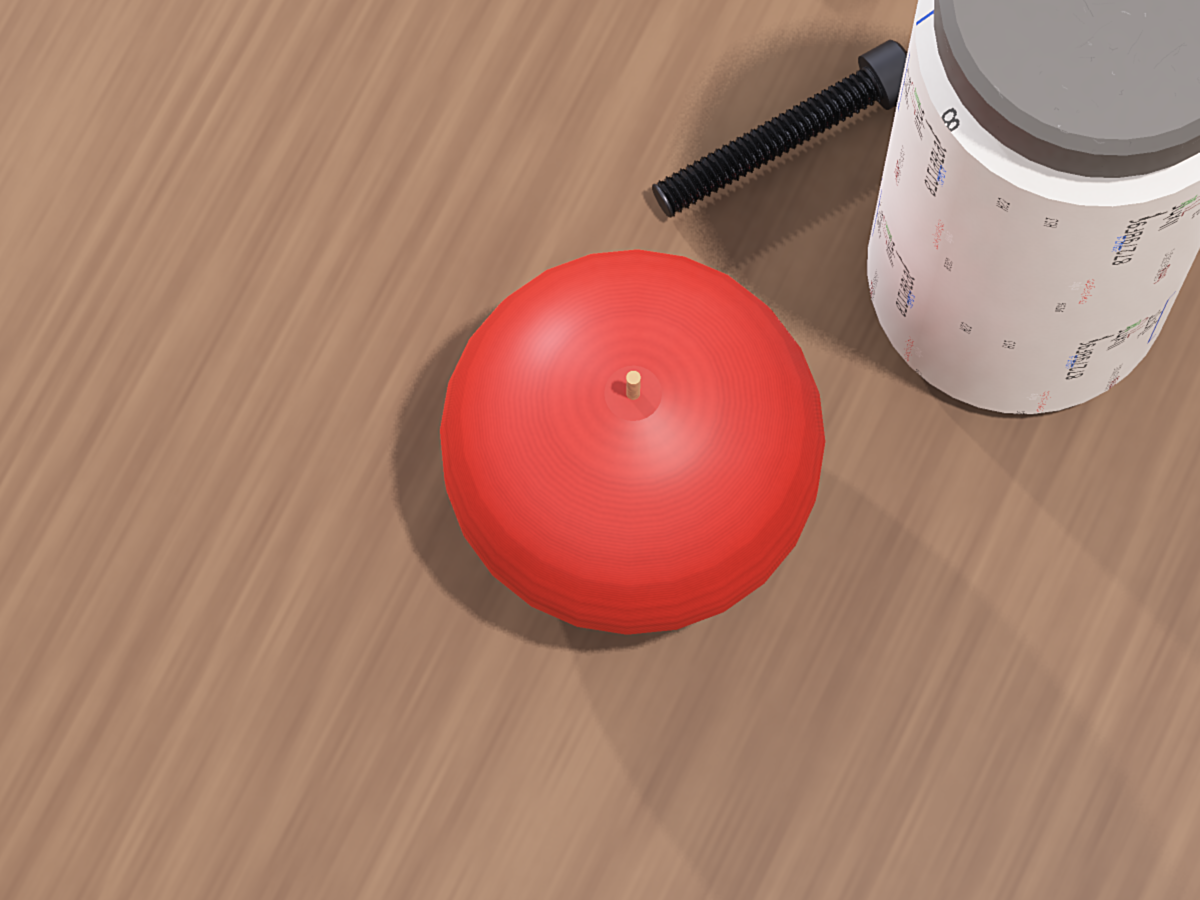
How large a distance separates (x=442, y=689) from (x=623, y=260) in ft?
0.314

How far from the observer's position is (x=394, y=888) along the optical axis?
2.399 feet

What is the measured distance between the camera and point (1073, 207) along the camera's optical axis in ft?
2.065

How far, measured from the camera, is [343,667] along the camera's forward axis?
29.23 inches

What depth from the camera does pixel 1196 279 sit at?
2.502 feet

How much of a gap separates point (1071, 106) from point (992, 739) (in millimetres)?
169

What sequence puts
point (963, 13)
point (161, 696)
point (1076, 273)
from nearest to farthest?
point (963, 13)
point (1076, 273)
point (161, 696)

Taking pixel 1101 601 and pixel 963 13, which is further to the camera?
pixel 1101 601

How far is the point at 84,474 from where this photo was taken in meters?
0.753

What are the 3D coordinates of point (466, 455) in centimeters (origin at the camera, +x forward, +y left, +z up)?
(70.1, 2.5, -0.1)

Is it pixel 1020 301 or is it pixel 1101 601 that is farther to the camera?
pixel 1101 601

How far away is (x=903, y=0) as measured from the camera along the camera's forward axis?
2.555 ft

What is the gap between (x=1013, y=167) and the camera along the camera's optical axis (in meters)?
0.627

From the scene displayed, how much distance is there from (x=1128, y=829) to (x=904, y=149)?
14.9 centimetres

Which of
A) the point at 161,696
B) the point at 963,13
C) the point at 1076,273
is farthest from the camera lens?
the point at 161,696

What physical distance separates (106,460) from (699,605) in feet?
0.424

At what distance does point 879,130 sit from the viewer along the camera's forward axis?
771 millimetres

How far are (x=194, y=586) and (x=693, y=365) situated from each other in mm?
120

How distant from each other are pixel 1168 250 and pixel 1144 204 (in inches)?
1.46

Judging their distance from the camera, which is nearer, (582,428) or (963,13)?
(963,13)

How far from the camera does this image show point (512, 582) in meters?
0.709

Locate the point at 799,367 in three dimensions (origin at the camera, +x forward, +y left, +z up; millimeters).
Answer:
(707, -37, 15)

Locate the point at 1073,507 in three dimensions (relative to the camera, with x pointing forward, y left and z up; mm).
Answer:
(750, -94, -11)
